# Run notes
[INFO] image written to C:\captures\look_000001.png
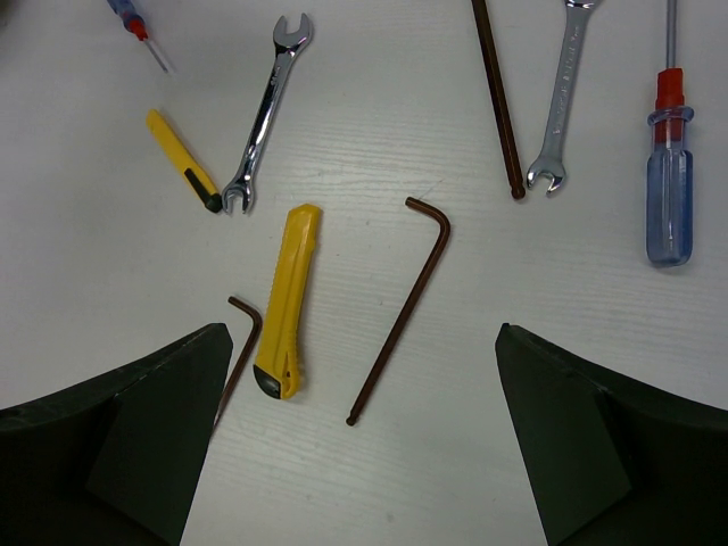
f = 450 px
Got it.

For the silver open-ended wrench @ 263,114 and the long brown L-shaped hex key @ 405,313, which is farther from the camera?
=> silver open-ended wrench
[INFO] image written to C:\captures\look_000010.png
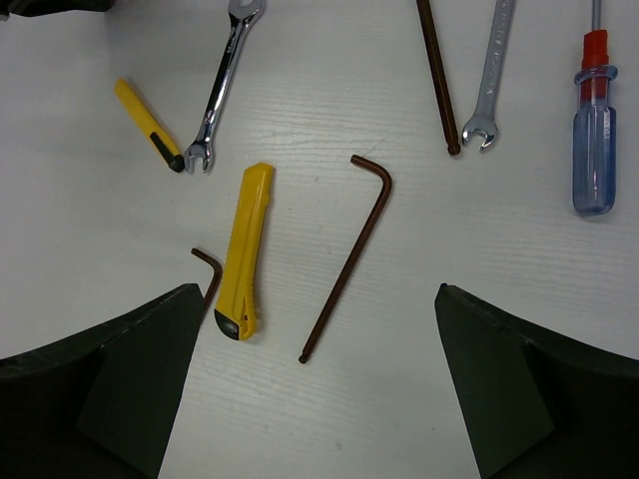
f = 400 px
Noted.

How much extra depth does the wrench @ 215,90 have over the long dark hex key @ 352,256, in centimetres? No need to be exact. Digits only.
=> 4
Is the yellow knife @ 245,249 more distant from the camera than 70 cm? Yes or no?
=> no
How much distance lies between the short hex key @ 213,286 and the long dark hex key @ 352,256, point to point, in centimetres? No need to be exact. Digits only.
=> 11
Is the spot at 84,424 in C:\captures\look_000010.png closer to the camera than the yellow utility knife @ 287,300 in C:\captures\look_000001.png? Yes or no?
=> yes
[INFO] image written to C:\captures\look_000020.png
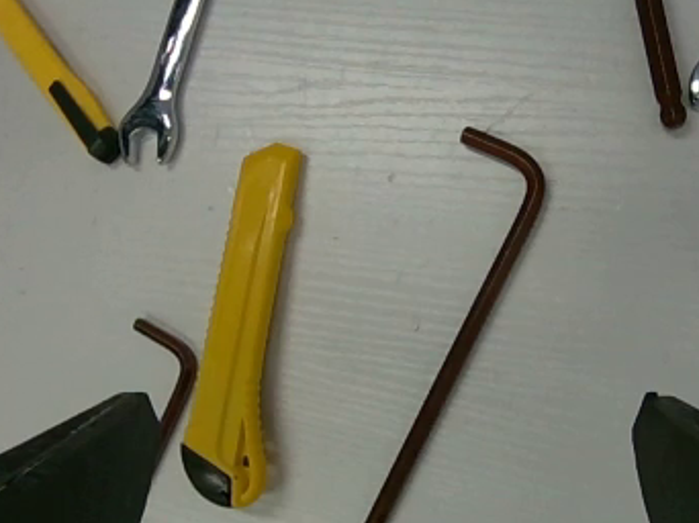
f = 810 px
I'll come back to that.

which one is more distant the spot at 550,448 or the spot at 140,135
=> spot at 140,135
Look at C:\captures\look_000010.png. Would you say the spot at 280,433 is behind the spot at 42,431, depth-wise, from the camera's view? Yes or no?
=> yes
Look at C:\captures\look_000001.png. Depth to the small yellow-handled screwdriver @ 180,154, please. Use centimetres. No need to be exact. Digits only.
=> 33
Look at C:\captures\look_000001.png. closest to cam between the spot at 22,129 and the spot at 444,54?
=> spot at 444,54
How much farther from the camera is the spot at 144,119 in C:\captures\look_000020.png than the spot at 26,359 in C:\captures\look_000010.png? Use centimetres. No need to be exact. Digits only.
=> 23
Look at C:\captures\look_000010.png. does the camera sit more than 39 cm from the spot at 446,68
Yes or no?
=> no
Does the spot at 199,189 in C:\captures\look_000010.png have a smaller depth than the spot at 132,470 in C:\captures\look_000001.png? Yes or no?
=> no
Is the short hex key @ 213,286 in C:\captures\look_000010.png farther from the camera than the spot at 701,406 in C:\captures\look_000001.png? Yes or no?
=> yes
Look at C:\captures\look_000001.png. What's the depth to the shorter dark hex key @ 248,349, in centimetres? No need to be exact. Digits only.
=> 30
